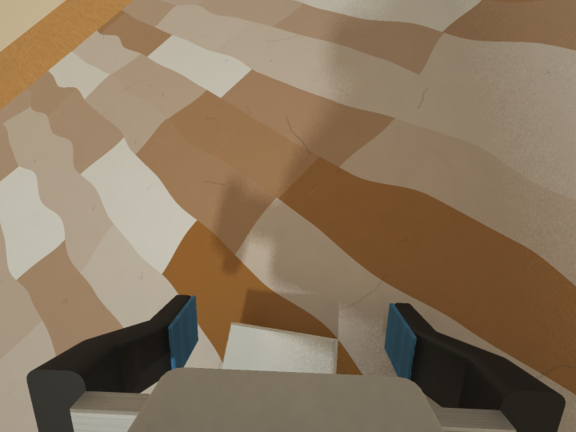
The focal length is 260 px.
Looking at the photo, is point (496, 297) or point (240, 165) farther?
point (240, 165)

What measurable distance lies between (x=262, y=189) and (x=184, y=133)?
0.341 feet

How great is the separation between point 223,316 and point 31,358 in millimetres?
142

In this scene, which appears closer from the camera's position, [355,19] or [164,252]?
[164,252]

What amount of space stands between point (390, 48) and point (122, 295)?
0.268 meters

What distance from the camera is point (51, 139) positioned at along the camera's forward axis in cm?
28.5

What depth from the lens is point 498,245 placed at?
12.4 centimetres

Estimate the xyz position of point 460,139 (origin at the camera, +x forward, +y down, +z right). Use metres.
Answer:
(0.152, -0.046, 0.103)

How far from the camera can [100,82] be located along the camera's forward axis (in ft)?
1.019

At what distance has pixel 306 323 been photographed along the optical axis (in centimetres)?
13.3

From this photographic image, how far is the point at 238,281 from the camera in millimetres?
153

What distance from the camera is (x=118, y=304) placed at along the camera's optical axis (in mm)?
170

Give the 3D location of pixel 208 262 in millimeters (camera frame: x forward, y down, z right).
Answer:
(165, 30, -51)

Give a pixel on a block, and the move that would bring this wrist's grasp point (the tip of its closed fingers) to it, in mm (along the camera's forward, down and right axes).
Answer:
[278,350], offset (3, 15, -6)

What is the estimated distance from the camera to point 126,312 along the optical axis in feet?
0.543

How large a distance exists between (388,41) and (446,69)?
56 mm

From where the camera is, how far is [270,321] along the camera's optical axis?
0.455ft

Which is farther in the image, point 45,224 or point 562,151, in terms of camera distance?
point 45,224
